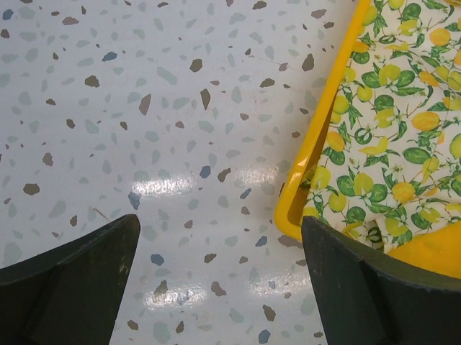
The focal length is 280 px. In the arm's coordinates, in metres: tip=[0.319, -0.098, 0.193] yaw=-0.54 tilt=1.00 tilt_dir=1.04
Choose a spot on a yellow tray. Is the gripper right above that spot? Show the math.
Yellow tray: at (289, 211)
Spot straight below the gripper: (228, 220)
Error right in the image ≈ 0.060 m
Error up in the image ≈ 0.009 m
Image right, in the arm's axes = (cos(yaw), sin(yaw)) = (cos(-0.54), sin(-0.54)) = (0.858, -0.514)
Image up, in the arm's axes = (-sin(yaw), cos(yaw)) = (0.514, 0.858)
Move = error right × image right + error up × image up = 0.060 × (0.858, -0.514) + 0.009 × (0.514, 0.858) = (0.056, -0.023) m
New position = tip + move = (0.319, -0.098) + (0.056, -0.023) = (0.375, -0.121) m
Distance to move = √(0.056² + (-0.023)²) = 0.061 m
Lined up (within 0.02 m)? 0.061 ≥ 0.02, so no
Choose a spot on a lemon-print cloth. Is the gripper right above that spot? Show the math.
Lemon-print cloth: at (386, 180)
Spot straight below the gripper: (228, 220)
Error right in the image ≈ 0.165 m
Error up in the image ≈ 0.042 m
Image right, in the arm's axes = (cos(yaw), sin(yaw)) = (cos(-0.54), sin(-0.54)) = (0.858, -0.514)
Image up, in the arm's axes = (-sin(yaw), cos(yaw)) = (0.514, 0.858)
Move = error right × image right + error up × image up = 0.165 × (0.858, -0.514) + 0.042 × (0.514, 0.858) = (0.163, -0.049) m
New position = tip + move = (0.319, -0.098) + (0.163, -0.049) = (0.482, -0.147) m
Distance to move = √(0.163² + (-0.049)²) = 0.170 m
Lined up (within 0.02 m)? 0.170 ≥ 0.02, so no
